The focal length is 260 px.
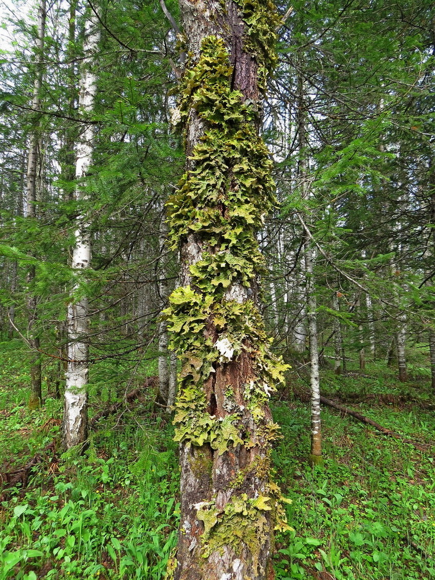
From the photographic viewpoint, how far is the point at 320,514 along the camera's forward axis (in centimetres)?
276

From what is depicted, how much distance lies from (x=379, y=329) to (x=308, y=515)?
4.34 m

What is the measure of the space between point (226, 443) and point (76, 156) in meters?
4.43

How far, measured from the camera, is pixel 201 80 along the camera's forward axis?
141 centimetres

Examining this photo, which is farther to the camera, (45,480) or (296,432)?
(296,432)

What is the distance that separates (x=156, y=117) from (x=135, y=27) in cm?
148

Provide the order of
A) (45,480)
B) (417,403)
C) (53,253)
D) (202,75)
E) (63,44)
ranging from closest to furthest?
(202,75)
(45,480)
(53,253)
(63,44)
(417,403)

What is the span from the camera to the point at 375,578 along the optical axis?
2115 millimetres

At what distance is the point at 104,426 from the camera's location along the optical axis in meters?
3.86

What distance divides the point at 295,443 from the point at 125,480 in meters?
2.53

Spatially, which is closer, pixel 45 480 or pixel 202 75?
pixel 202 75

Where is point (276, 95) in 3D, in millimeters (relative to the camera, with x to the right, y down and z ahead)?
(736, -2417, 3281)

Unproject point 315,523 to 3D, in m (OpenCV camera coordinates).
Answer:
(0.97, 2.31, 2.62)

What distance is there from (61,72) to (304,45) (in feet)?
11.0

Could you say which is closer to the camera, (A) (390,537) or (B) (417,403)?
(A) (390,537)

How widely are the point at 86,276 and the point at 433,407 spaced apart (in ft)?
23.7

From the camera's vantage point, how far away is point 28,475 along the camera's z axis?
312cm

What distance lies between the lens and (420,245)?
256 inches

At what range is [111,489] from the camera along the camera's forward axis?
2.97 meters

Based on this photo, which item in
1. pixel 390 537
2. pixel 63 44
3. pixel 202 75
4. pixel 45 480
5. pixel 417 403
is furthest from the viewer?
pixel 417 403

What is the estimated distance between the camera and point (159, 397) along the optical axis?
16.3 feet

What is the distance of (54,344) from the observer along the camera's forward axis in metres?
2.75

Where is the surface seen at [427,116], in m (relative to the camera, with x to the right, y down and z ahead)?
(2.79, -2.30, 3.51)
